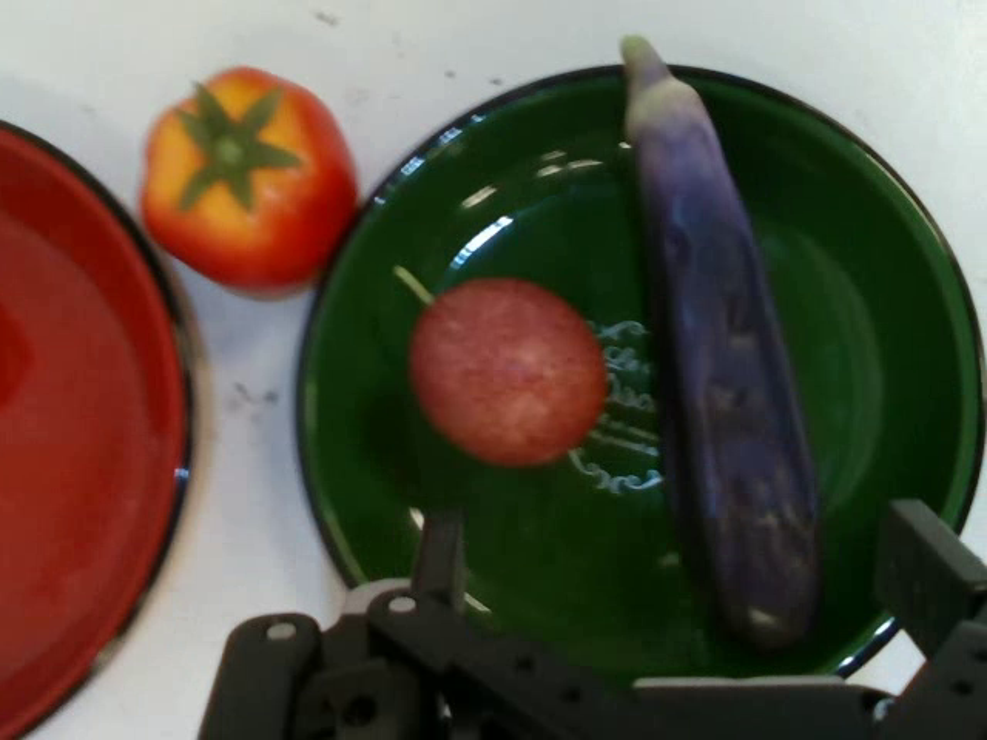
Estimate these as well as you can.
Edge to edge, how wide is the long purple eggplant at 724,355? I'd say 1.7 in.
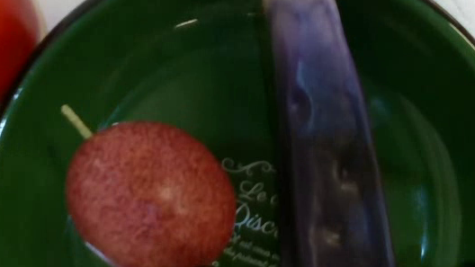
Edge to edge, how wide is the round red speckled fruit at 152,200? I'd say 2.6 in.
